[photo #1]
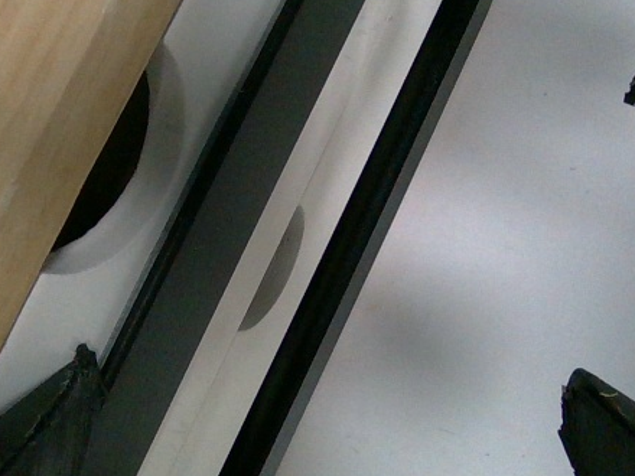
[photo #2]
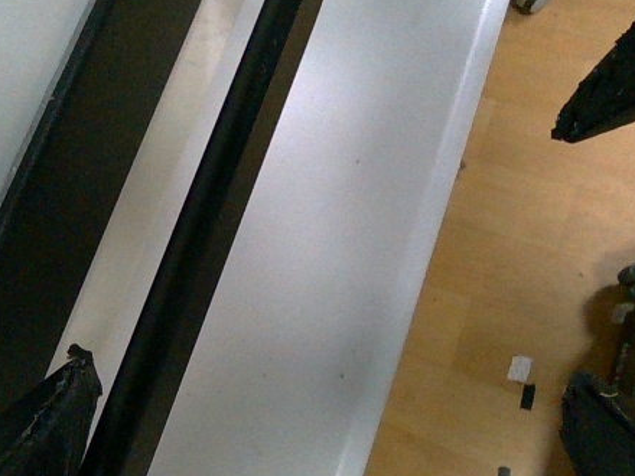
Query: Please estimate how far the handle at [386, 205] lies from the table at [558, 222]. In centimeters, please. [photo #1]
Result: 15.0 centimetres
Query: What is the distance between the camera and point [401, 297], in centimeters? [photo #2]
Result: 24.1 centimetres
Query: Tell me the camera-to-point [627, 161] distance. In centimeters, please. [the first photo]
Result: 23.9 centimetres
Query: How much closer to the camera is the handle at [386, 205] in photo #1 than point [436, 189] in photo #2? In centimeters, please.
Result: 14.1 centimetres
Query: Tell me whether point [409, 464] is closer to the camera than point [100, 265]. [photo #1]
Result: Nope
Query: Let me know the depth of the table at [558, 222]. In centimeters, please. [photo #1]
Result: 23.8 centimetres
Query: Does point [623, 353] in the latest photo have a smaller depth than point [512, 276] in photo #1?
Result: Nope
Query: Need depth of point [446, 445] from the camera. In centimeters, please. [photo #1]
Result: 22.5 centimetres
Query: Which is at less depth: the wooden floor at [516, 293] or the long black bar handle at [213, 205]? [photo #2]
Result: The long black bar handle
